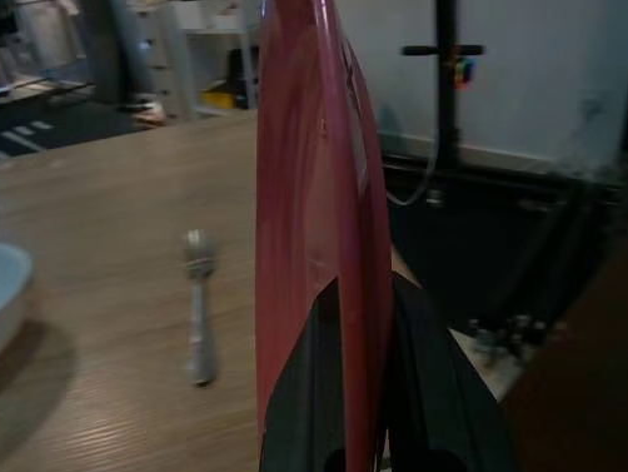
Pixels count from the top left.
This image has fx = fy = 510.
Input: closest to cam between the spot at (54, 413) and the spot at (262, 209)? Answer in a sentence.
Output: Comparing the spot at (54, 413) and the spot at (262, 209), the smaller distance from the camera belongs to the spot at (262, 209).
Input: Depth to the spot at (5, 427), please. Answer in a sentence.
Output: Measured from the camera, the spot at (5, 427) is 292 mm away.
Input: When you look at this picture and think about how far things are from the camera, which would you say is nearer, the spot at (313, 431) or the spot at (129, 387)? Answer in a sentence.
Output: Comparing how far the spot at (313, 431) and the spot at (129, 387) are from the camera, the nearer is the spot at (313, 431).
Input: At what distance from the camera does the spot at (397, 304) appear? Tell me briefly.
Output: The depth of the spot at (397, 304) is 86 mm.
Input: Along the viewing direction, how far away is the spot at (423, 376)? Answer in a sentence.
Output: The range from the camera to the spot at (423, 376) is 73 mm.
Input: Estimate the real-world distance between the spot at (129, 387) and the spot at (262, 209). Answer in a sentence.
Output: The distance from the spot at (129, 387) to the spot at (262, 209) is 175 mm.
